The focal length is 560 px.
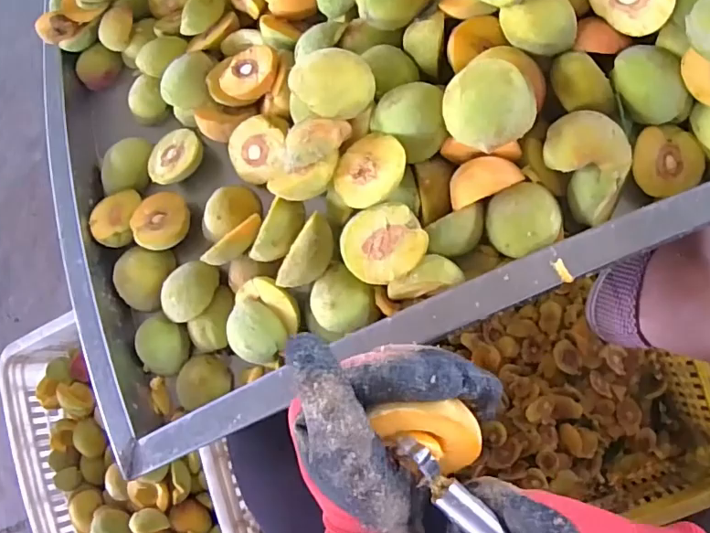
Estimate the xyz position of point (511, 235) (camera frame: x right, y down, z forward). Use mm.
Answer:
(102, -22, 364)

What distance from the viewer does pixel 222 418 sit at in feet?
1.290

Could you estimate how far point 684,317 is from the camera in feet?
1.274

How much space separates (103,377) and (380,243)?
0.258m

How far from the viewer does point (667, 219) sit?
1.084 ft

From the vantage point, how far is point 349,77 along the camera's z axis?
36.1 cm

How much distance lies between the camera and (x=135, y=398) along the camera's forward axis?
45.3 centimetres

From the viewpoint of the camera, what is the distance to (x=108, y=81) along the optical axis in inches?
22.44

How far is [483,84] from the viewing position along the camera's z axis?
12.97 inches

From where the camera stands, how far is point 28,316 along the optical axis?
1.078m

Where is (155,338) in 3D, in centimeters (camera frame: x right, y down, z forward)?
(-17.3, 5.5, 46.0)

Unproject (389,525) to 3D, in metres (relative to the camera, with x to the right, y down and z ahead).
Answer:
(0.015, 0.132, 0.266)

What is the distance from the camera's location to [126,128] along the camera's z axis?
559 millimetres

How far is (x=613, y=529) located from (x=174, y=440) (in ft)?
1.046
